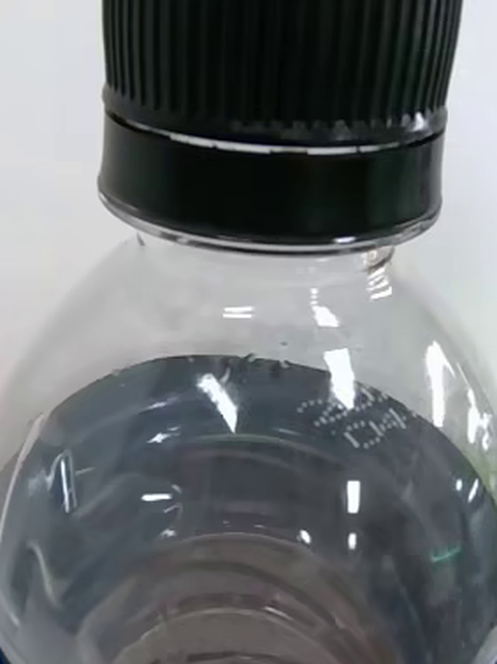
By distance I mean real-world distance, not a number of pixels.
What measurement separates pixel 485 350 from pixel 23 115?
1.237ft

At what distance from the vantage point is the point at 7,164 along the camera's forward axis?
1.091 ft

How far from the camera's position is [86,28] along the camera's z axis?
338mm

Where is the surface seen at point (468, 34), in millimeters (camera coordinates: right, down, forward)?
(142, -192, 453)

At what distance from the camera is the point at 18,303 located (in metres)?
0.348

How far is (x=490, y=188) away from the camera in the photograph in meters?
0.495

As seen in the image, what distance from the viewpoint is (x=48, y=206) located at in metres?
0.345

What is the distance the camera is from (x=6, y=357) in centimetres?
35.0

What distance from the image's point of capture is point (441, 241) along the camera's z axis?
484 millimetres

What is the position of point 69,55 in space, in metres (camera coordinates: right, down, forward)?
(-0.086, -0.133, 0.336)

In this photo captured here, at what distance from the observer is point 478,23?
1.490ft

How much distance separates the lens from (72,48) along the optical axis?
336 mm

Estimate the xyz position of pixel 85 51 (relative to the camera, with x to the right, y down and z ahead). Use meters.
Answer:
(-0.079, -0.135, 0.339)
